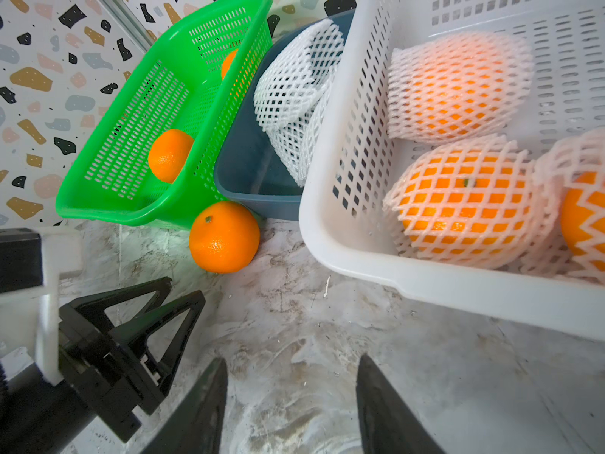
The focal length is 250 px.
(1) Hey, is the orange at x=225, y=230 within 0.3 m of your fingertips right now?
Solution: Yes.
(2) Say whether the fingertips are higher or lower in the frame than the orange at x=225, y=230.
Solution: Lower.
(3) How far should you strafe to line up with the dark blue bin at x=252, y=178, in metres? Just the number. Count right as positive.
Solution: -0.052
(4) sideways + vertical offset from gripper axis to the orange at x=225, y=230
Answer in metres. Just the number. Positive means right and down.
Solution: [-0.067, 0.029]
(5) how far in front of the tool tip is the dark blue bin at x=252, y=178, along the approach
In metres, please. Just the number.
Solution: 0.250
